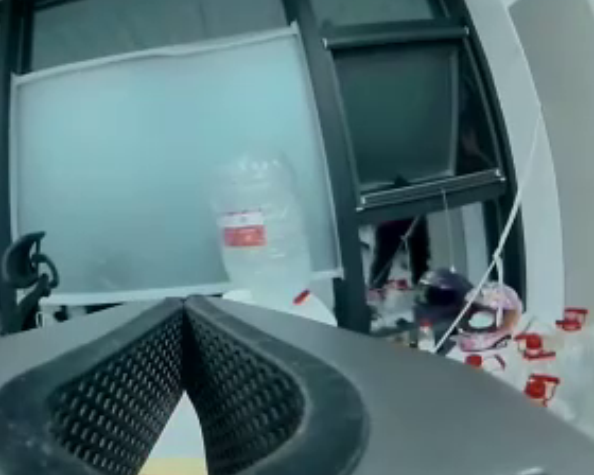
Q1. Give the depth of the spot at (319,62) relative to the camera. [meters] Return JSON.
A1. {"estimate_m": 1.35}

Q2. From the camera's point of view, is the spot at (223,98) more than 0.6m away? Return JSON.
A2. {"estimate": true}

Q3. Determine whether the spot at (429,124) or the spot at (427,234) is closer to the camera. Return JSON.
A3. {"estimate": "spot at (429,124)"}

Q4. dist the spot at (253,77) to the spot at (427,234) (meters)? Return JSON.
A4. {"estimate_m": 1.38}

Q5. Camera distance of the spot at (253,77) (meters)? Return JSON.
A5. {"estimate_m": 1.39}

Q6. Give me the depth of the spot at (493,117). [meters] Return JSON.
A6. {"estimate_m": 1.54}

